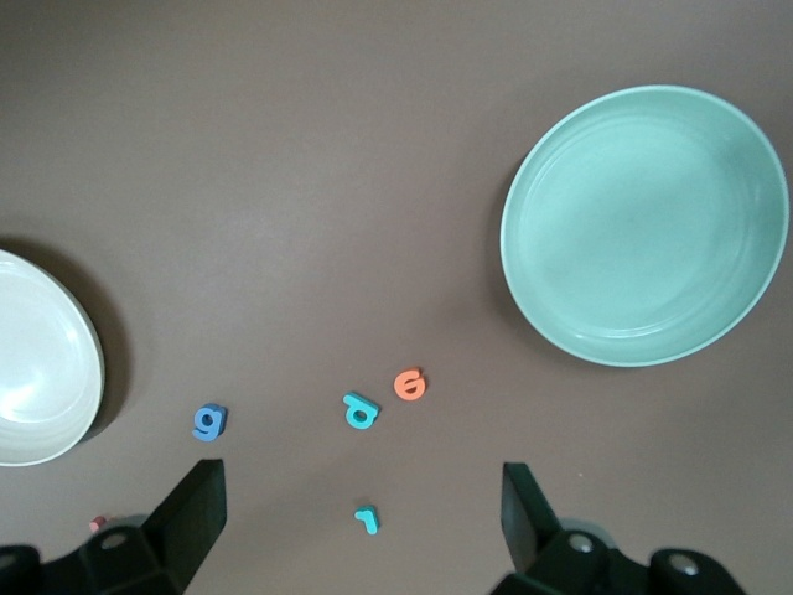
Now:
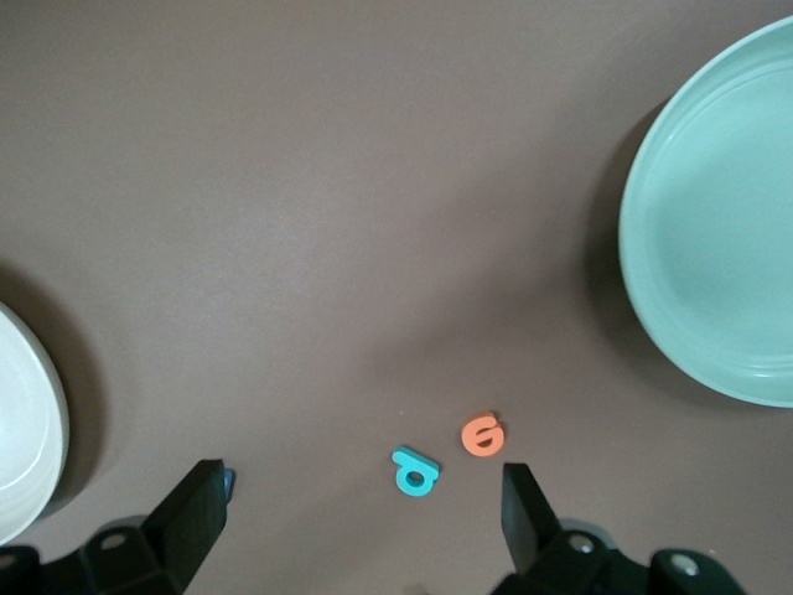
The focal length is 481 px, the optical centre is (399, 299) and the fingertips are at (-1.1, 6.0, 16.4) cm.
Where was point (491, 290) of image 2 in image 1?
[416, 278]
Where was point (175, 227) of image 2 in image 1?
[183, 224]
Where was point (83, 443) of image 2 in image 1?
[114, 385]
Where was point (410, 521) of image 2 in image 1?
[357, 448]
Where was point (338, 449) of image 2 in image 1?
[304, 393]
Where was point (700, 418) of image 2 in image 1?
[567, 374]
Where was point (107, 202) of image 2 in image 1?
[131, 204]
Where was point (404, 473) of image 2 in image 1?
[352, 412]
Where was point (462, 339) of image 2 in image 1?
[395, 313]
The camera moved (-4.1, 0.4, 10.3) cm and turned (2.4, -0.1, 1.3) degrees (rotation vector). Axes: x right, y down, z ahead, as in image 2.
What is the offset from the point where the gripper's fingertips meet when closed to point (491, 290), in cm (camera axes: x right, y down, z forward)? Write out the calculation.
Same point in image 1: (416, 278)
Lens distortion: small
Without the rotation = (416, 278) rotated by (-2.4, 0.1, -1.3) degrees = (417, 298)
Shift in x = 417 − 491 = -74 px
Pixels from centre = 417 − 399 = 18 px
Depth = (focal length × move right − pixels from centre × move ahead) ÷ shift = (481 × (-4.1) − 18 × 10.3) ÷ (-74) = (-1972.1 − 185.4) ÷ (-74) = -2157.5 ÷ (-74) = 29.2 cm
Right of the camera = (x − centre x) × depth ÷ focal length = (491 − 399) × 29.2 ÷ 481 = 5.6 cm
Down from the camera = (y − centre y) × depth ÷ focal length = (290 − 299) × 29.2 ÷ 481 = -0.5 cm
From the fingertips = (right, down, depth) − fingertips = (5.6, -0.5, 29.2) − (-1.1, 6.0, 16.4) = (6.7, -6.5, 12.8) cm
Between the fingers? no
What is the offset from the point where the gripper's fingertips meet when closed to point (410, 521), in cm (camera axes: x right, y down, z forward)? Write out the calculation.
Same point in image 1: (357, 448)
Lens distortion: small
Without the rotation = (357, 448) rotated by (-2.4, 0.1, -1.3) degrees = (361, 471)
Shift in y = 471 − 521 = -50 px
Pixels from centre = 471 − 299 = 172 px
Depth = (focal length × move down − pixels from centre × move ahead) ÷ shift = (481 × 0.4 − 172 × 10.3) ÷ (-50) = (192.4 − 1771.6) ÷ (-50) = -1579.2 ÷ (-50) = 31.6 cm
Right of the camera = (x − centre x) × depth ÷ focal length = (410 − 399) × 31.6 ÷ 481 = 0.7 cm
Down from the camera = (y − centre y) × depth ÷ focal length = (521 − 299) × 31.6 ÷ 481 = 14.6 cm
From the fingertips = (right, down, depth) − fingertips = (0.7, 14.6, 31.6) − (-1.1, 6.0, 16.4) = (1.8, 8.6, 15.2) cm
Between the fingers? no
